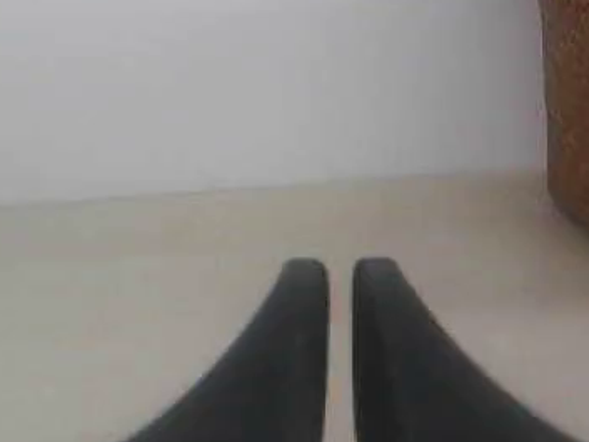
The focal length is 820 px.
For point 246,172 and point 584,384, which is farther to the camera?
point 246,172

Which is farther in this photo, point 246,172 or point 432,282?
point 246,172

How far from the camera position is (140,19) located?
25.22 inches

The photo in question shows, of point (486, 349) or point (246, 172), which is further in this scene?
point (246, 172)

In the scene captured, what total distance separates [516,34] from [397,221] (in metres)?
0.18

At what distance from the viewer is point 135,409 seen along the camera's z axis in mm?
468

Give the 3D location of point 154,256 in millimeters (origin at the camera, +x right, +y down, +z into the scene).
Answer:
(-102, 25, 616)

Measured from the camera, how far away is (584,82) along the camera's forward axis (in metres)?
0.52

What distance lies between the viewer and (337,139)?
689 millimetres

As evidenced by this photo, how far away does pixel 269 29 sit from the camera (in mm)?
645

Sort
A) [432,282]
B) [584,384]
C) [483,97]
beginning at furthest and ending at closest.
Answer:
1. [483,97]
2. [432,282]
3. [584,384]

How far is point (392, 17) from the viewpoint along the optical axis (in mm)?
641

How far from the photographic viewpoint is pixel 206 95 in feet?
2.20

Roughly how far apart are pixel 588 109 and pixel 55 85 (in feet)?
1.34

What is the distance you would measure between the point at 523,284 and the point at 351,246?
0.420 feet

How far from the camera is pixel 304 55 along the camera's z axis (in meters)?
0.66

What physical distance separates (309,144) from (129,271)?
0.19m

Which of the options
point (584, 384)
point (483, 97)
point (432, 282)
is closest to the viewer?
point (584, 384)

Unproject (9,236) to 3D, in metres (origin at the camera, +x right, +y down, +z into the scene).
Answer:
(-0.221, 0.010, 0.664)

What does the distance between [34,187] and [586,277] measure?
447 mm

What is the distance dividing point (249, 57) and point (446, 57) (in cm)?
16.1

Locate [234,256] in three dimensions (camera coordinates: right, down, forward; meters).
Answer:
(-0.043, 0.025, 0.606)

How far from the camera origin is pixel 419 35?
25.54 inches
